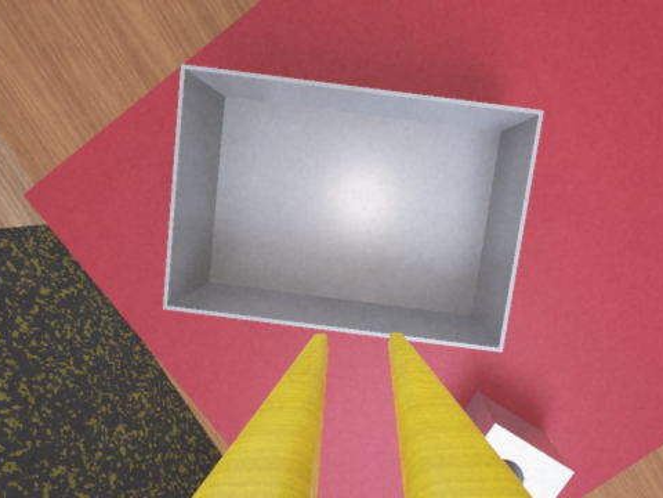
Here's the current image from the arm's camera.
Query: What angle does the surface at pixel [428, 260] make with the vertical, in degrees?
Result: 90
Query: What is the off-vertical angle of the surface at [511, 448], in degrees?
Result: 90
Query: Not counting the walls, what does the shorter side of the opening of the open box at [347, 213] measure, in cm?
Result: 12
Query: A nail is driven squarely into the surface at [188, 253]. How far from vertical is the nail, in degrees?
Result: 90
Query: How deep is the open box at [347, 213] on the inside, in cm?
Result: 7
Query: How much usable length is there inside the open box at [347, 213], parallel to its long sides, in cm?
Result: 18
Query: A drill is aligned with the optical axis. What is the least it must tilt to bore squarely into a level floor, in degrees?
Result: 8
